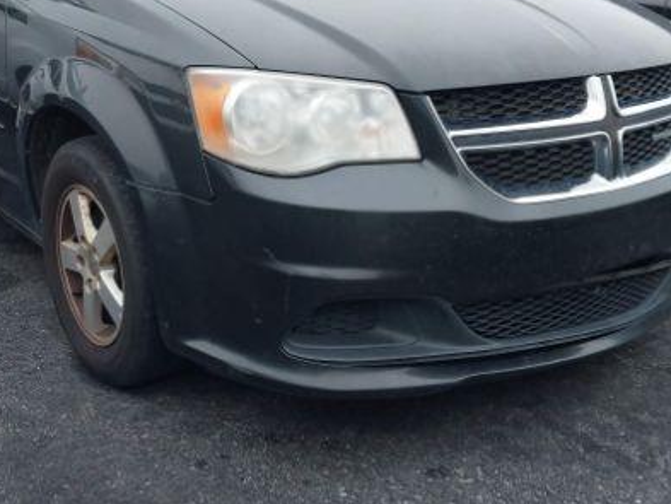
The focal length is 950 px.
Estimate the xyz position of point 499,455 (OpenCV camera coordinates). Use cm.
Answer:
(41, 51, 245)

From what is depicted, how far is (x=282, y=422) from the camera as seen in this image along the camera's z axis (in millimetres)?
2539

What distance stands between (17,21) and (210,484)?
152 cm

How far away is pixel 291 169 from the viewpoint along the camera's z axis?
2.08m

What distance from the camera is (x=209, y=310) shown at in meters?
2.22

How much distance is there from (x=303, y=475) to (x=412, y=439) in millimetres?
332

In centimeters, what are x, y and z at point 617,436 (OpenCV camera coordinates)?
(73, 48, 257)

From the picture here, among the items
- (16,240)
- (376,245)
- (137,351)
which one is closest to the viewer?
(376,245)

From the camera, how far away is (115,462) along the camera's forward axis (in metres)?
2.32

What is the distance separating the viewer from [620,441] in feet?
8.34

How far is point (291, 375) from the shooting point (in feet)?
7.22

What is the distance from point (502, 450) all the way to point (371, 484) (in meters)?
0.38

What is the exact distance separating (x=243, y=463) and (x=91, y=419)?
1.48 ft

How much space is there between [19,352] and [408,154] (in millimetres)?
1461

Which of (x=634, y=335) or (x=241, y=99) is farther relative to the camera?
(x=634, y=335)

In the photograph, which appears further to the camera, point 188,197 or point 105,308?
point 105,308

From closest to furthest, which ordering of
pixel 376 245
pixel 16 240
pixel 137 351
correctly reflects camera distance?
pixel 376 245
pixel 137 351
pixel 16 240

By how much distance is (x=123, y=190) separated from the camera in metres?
2.35

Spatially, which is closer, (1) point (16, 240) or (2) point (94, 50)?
(2) point (94, 50)

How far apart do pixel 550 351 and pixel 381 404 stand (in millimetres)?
489

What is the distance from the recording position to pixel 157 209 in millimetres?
2232

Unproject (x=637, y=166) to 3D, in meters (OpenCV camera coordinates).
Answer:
(0.77, -0.22, 2.49)

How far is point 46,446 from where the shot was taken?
7.78 feet
